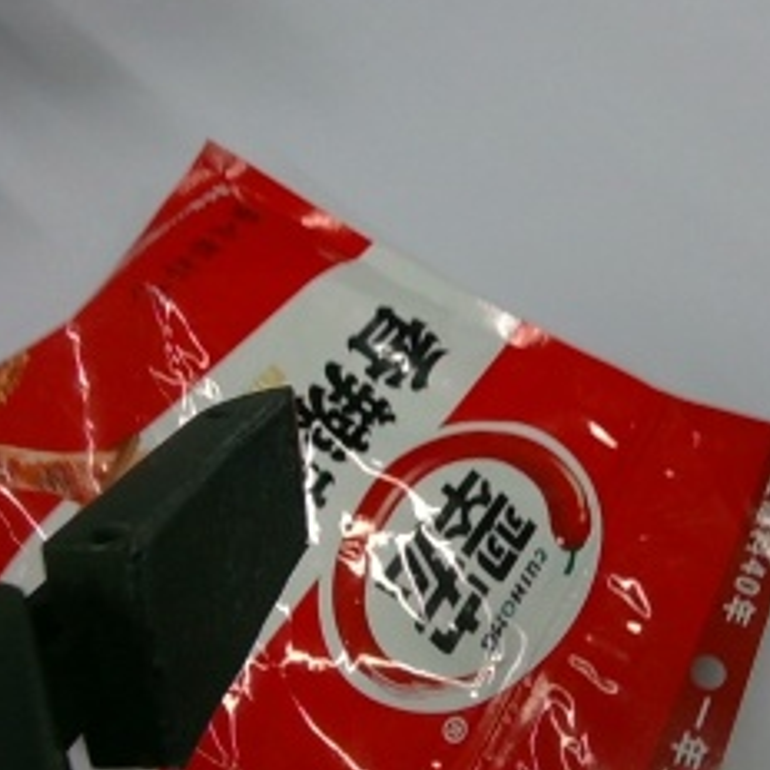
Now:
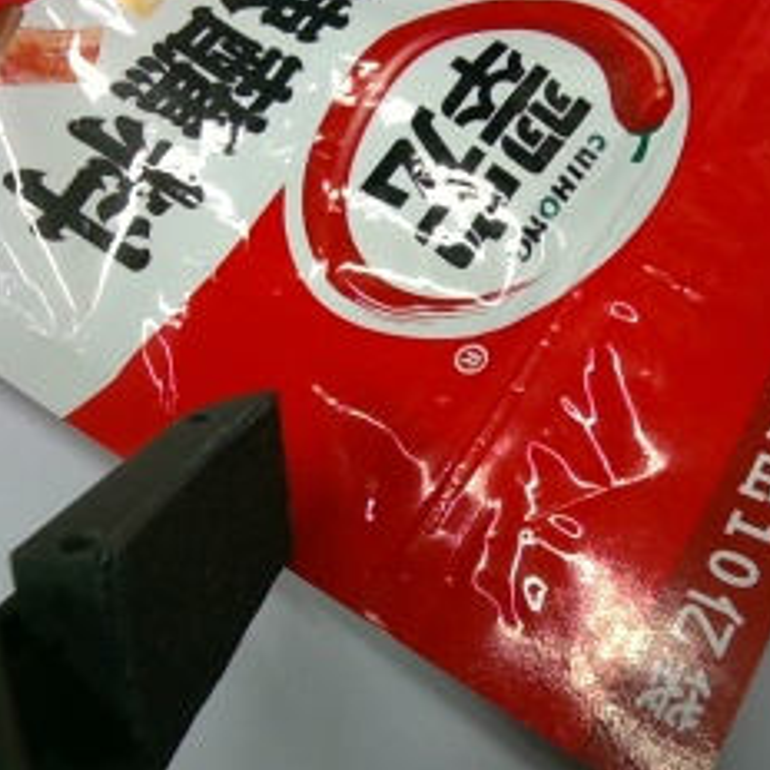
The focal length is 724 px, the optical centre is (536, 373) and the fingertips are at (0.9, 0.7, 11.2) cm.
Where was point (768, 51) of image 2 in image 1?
[651, 493]
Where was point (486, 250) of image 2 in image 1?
[465, 640]
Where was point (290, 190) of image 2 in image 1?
[323, 584]
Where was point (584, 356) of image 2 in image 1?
[532, 730]
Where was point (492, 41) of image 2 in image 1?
[469, 470]
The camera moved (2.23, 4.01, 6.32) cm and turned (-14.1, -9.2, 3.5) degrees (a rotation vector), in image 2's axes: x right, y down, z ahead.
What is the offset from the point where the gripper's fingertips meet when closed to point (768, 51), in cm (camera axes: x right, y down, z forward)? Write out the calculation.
In image 1: (651, 493)
Lens distortion: small
Without the rotation = (651, 493) rotated by (14.1, 9.2, -3.5) degrees = (775, 303)
Parallax in y = 303 - 51 = 252 px
Pixels from centre = 303 - 373 = -70 px
Depth = (focal length * move down - pixels from centre * move ahead) / parallax = (724 * 4.01 - (-70) * 6.32) / 252 = (2903.24 - (-442.4)) / 252 = 3345.64 / 252 = 13.3 cm
Right of the camera = (x - centre x) * depth / focal length = (768 - 536) * 13.3 / 724 = 4.3 cm
Down from the camera = (y - centre y) * depth / focal length = (51 - 373) * 13.3 / 724 = -5.9 cm
From the fingertips = (right, down, depth) - fingertips = (4.3, -5.9, 13.3) - (0.9, 0.7, 11.2) = (3.4, -6.6, 2.1) cm
Between the fingers? no
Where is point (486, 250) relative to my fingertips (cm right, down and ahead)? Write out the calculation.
In image 1: (465, 640)
Lens distortion: small
Without the rotation = (465, 640) rotated by (14.1, 9.2, -3.5) degrees = (593, 451)
Parallax in y = 451 - 250 = 201 px
Pixels from centre = 451 - 373 = 78 px
Depth = (focal length * move down - pixels from centre * move ahead) / parallax = (724 * 4.01 - 78 * 6.32) / 201 = (2903.24 - 492.96) / 201 = 2410.28 / 201 = 12.0 cm
Right of the camera = (x - centre x) * depth / focal length = (486 - 536) * 12.0 / 724 = -0.8 cm
Down from the camera = (y - centre y) * depth / focal length = (250 - 373) * 12.0 / 724 = -2.0 cm
From the fingertips = (right, down, depth) - fingertips = (-0.8, -2.0, 12.0) - (0.9, 0.7, 11.2) = (-1.7, -2.7, 0.8) cm
Between the fingers? no
